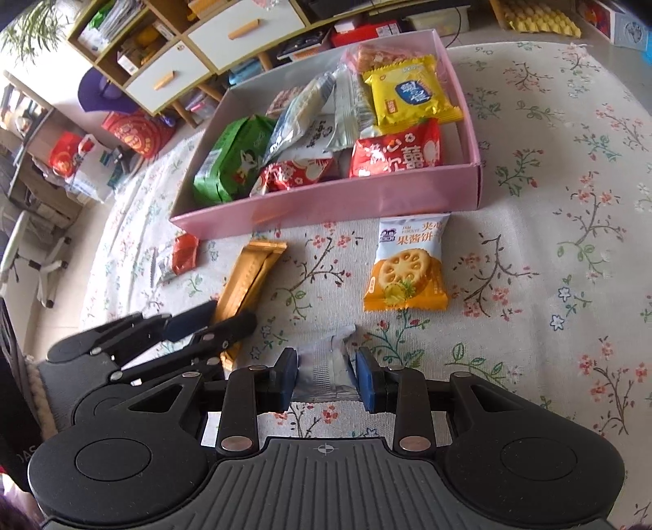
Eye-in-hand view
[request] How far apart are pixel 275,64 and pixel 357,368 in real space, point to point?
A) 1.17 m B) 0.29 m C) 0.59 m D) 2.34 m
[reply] A)
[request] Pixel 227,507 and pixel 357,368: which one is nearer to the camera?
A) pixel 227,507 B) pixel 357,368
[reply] A)
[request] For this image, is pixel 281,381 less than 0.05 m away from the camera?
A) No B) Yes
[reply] A)
